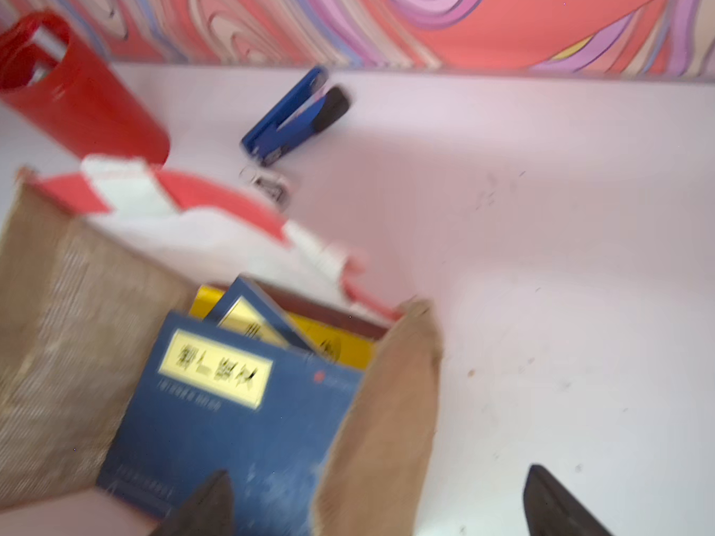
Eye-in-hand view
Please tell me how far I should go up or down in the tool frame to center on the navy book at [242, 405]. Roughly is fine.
Down: 11 centimetres.
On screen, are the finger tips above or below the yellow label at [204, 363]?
Below.
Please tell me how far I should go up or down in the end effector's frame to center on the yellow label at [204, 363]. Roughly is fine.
Down: 9 centimetres.
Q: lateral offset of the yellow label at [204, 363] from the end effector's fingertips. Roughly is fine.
Left: 15 centimetres.
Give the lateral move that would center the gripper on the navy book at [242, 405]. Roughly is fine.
Left: 11 centimetres.
